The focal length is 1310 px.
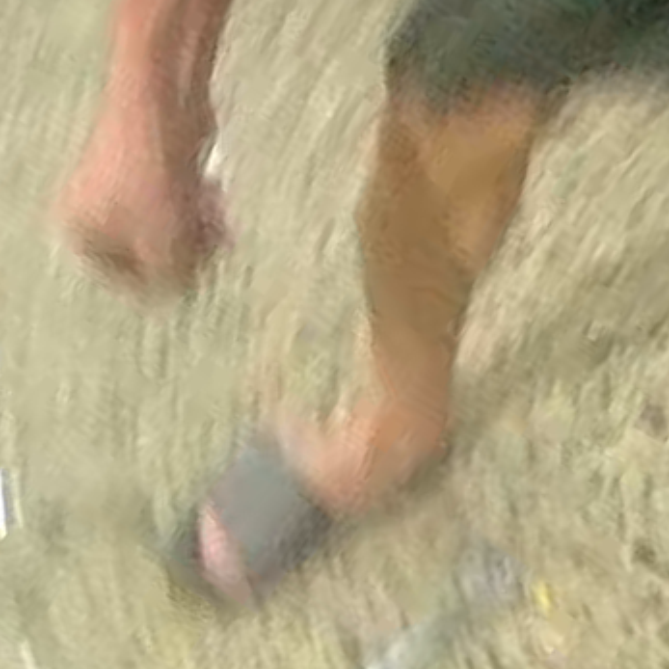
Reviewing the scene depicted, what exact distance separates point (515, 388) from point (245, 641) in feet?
1.056

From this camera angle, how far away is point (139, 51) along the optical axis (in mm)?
544

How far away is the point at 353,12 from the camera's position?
4.789ft

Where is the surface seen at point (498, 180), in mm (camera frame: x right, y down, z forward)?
(98, -92, 790)

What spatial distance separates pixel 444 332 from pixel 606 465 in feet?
0.621

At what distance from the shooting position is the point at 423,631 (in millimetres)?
970

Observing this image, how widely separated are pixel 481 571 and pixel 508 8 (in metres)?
0.489

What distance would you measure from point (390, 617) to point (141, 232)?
1.515 feet

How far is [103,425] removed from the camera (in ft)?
3.689

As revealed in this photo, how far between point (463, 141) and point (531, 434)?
1.319 ft

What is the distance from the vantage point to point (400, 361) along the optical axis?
0.931 m

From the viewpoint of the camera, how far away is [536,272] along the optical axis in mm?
1208

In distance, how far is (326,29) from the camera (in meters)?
1.448

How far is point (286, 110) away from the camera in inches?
54.16

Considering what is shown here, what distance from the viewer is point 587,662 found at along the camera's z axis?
3.122ft

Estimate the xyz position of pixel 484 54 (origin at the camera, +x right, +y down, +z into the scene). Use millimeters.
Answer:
(77, -143, 676)

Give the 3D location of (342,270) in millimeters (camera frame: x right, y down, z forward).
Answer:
(7, -59, 1209)

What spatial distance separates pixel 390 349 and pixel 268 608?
229 millimetres
